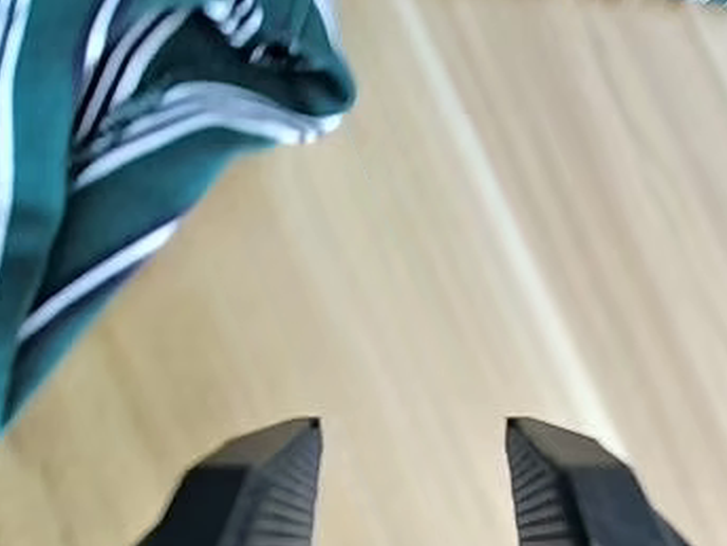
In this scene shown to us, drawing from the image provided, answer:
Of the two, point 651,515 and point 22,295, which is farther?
point 22,295

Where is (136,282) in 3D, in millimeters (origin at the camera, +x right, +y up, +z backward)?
(-49, -2, -140)

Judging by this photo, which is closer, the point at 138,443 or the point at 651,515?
the point at 651,515

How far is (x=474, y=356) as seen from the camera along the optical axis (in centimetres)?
17.5

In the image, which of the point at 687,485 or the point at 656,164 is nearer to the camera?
the point at 687,485

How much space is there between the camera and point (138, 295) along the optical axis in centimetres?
13.9

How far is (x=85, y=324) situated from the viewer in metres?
0.128

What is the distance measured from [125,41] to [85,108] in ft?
0.068

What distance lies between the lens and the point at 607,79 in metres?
0.256

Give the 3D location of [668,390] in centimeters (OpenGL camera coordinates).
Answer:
(9.7, -3.8, -20.3)

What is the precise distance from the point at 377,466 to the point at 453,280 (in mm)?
60

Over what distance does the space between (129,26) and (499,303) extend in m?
0.117

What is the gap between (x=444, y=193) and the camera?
0.637ft

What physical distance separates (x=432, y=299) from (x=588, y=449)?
3.88 inches

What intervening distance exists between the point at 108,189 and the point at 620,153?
17.9cm

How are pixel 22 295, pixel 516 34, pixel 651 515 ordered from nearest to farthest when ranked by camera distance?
pixel 651 515 < pixel 22 295 < pixel 516 34

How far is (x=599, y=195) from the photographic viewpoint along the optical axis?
8.92 inches

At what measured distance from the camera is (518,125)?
0.727 ft

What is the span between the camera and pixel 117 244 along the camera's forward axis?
13.6 centimetres

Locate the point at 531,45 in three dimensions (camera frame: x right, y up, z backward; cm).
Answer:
(5.8, 7.7, -24.2)

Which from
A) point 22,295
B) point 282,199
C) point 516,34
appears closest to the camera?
point 22,295

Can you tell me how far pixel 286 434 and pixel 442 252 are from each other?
104mm

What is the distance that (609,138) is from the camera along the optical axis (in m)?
0.242
